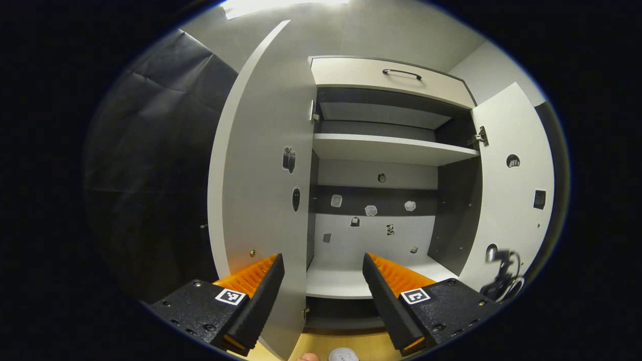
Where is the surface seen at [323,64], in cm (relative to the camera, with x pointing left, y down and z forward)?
(-0.7, -42.0, 40.1)

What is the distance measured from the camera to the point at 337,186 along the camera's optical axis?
579 mm

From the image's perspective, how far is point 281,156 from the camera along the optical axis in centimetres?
20.1

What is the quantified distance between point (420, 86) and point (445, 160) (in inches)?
11.26

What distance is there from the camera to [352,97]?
0.430 meters

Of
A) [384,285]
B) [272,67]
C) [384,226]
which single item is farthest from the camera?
[384,226]

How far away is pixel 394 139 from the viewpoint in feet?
1.153

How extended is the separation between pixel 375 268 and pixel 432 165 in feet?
1.934

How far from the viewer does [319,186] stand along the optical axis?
58.5 centimetres

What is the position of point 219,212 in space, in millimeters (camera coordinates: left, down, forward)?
(69, 24, 95)

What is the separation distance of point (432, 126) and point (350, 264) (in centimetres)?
71.3

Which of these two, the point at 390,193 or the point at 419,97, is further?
the point at 390,193

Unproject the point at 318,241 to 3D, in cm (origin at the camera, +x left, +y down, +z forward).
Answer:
(1.0, 25.8, 57.5)

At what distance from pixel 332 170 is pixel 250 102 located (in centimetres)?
47.7

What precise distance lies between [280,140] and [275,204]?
0.293ft

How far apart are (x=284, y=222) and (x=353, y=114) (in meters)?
0.506

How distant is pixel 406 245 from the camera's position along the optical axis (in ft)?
1.765

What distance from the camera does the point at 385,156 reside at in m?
0.486

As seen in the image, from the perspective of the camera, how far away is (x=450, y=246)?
0.381 meters

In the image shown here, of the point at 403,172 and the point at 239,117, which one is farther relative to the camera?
the point at 403,172

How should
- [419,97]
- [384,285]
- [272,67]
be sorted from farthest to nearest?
[419,97]
[272,67]
[384,285]

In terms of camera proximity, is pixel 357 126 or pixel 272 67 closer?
pixel 272 67

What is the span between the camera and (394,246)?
21.35 inches
